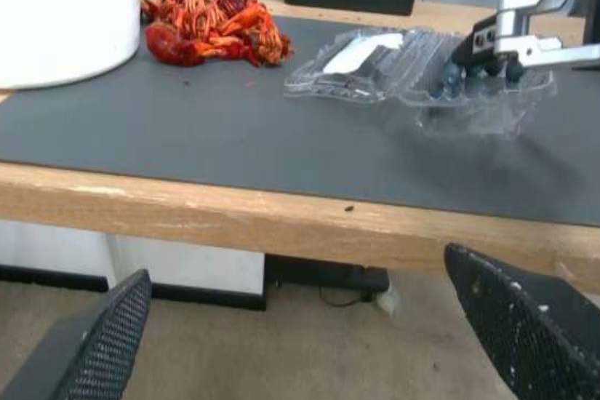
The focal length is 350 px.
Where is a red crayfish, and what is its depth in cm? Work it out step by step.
Location: (199, 24)
Endpoints: (150, 23), (274, 23)
Apparent span = 274 − 150 = 124 px
Physical span ≈ 12.7 cm
Distance = focal length × physical span / apparent span = 350 × 12.7 / 124 = 35.8 cm
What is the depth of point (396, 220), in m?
0.210
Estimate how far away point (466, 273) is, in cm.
10.6
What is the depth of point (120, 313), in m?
0.101
